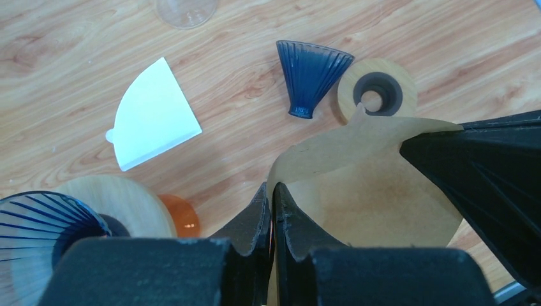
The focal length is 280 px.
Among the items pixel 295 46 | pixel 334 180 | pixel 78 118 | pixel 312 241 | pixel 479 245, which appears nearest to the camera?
pixel 312 241

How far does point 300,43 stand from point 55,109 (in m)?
0.331

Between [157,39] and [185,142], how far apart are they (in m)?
0.150

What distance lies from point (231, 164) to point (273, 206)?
0.812 feet

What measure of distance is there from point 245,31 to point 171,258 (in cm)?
39.1

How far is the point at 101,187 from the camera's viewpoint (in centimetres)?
20.9

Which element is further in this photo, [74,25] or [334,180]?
[74,25]

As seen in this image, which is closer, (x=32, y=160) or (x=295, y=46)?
(x=295, y=46)

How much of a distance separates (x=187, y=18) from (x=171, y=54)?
56mm

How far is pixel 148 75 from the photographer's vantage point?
1.204 feet

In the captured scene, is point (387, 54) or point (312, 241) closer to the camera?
point (312, 241)

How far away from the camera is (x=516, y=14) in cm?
38.0

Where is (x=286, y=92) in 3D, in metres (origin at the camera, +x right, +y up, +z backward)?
(0.014, 0.084, -0.365)

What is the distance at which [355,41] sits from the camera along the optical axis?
0.375 metres

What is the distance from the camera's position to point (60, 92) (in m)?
0.365

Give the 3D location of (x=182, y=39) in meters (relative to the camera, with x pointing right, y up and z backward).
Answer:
(-0.127, 0.159, -0.375)

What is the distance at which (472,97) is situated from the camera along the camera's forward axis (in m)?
0.364

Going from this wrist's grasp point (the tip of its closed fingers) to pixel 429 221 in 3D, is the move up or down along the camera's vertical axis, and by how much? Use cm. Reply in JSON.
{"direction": "down", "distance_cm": 2.1}

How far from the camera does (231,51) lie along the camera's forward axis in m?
0.373

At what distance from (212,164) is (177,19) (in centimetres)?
20.9

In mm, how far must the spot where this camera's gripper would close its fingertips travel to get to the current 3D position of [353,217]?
57

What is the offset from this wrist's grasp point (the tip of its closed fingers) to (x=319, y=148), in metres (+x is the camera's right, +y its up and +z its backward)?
(0.025, 0.021, -0.003)

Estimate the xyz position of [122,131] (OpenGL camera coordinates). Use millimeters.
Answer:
(-199, 32, -357)

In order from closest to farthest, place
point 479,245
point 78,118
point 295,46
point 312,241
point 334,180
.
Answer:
1. point 312,241
2. point 334,180
3. point 295,46
4. point 479,245
5. point 78,118

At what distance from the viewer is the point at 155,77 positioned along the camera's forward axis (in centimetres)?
36.7

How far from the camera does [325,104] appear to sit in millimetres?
363

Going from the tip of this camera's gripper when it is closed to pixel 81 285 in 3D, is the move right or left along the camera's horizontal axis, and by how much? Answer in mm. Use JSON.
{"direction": "left", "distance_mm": 20}
